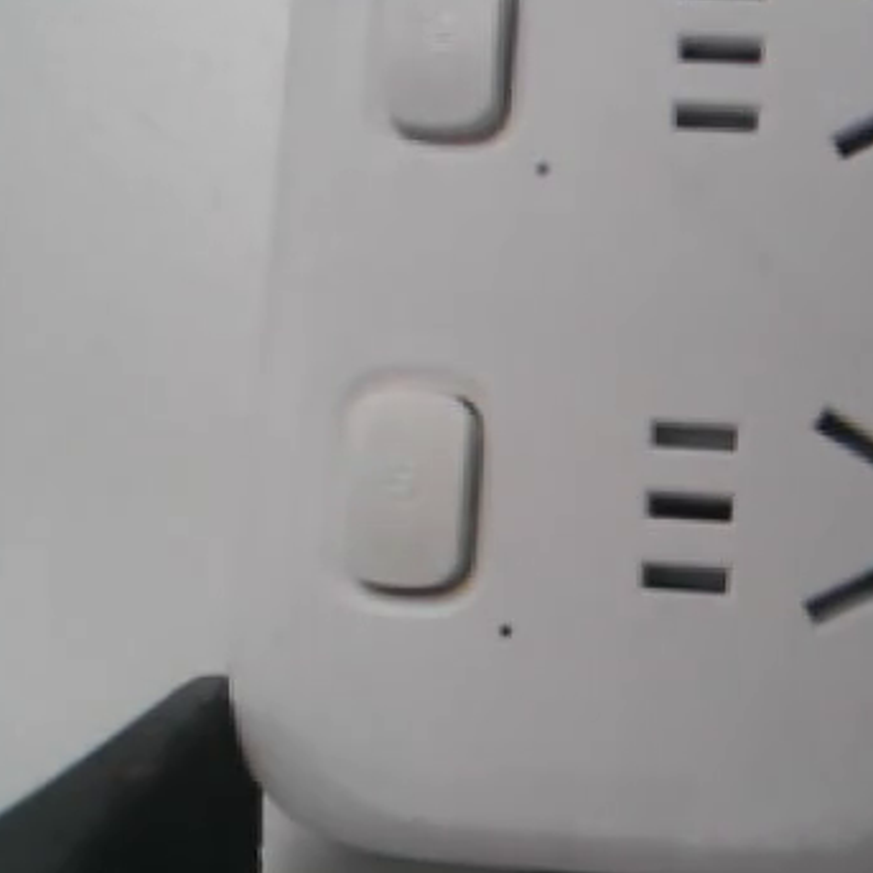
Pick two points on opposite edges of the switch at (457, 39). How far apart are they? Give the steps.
Real span ~ 1.3 cm
Opposite edges: (377, 39), (510, 39)
Span in pixels = 510 - 377 = 133 px
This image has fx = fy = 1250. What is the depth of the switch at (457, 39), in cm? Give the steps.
Distance = focal length * real span / span in pixels = 1250 * 1.3 / 133 = 12.2 cm
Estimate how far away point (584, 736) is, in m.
0.108
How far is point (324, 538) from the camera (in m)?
0.113
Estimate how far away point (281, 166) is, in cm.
12.0
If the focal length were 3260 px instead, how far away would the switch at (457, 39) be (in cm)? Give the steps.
Distance = focal length * real span / span in pixels = 3260 * 1.3 / 133 = 31.9 cm
